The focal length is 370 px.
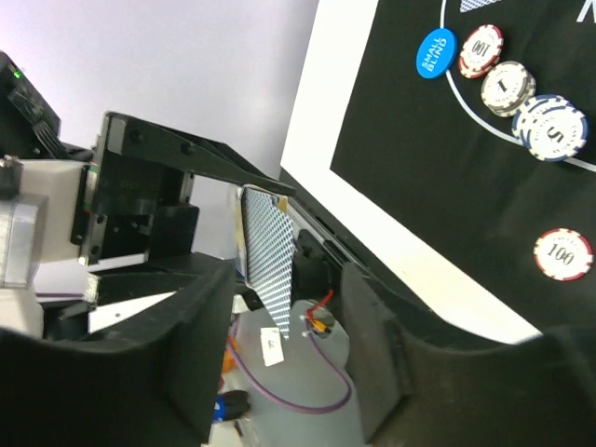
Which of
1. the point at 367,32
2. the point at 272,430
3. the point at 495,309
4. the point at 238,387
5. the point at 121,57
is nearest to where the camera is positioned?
the point at 495,309

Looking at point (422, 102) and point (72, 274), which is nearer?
point (422, 102)

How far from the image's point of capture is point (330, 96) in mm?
572

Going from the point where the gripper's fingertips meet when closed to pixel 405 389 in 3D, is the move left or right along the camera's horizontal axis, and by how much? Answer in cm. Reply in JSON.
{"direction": "right", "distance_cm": 2.3}

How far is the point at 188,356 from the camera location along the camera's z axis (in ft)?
0.268

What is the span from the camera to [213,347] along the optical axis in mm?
107

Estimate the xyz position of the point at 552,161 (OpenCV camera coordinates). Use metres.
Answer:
(0.204, -0.048, 0.289)

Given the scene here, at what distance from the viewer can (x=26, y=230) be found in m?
0.172

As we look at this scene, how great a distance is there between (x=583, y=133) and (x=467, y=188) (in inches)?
4.57

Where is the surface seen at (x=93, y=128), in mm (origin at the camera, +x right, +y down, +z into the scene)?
(-334, -155, 600)

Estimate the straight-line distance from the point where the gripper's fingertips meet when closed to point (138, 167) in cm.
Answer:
13.9

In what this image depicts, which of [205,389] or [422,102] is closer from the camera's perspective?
[205,389]

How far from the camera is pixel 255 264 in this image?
0.225m

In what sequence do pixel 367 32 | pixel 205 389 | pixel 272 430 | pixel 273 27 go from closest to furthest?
pixel 205 389
pixel 367 32
pixel 273 27
pixel 272 430

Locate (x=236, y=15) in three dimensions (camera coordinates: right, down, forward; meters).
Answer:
(-0.100, -0.345, 0.607)

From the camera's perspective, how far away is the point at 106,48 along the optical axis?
55.8 centimetres

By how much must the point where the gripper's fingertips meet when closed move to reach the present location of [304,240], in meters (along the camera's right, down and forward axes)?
(0.018, 0.013, 0.476)

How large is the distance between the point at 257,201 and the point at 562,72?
0.860 ft

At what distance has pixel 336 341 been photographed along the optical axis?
55.0cm

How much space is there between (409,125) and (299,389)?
47.8cm

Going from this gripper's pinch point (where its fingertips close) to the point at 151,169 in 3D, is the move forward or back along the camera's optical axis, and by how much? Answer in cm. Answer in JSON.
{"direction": "forward", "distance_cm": 9.3}

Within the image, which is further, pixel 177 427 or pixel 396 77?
pixel 396 77

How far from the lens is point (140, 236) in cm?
26.3

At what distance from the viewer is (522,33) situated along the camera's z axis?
0.310 metres

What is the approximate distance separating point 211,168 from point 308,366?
47.6 centimetres

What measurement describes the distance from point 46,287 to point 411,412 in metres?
0.792

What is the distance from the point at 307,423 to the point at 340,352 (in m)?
0.174
